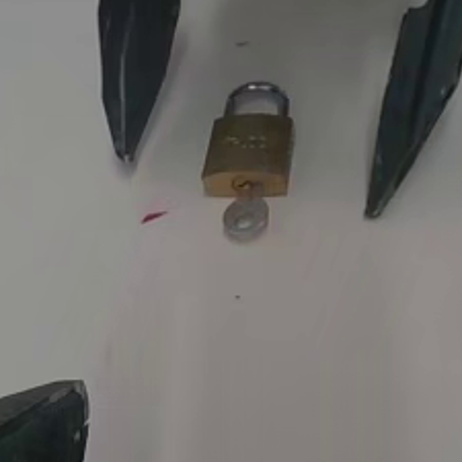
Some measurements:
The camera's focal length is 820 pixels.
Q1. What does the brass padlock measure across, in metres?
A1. 0.02 metres or so.

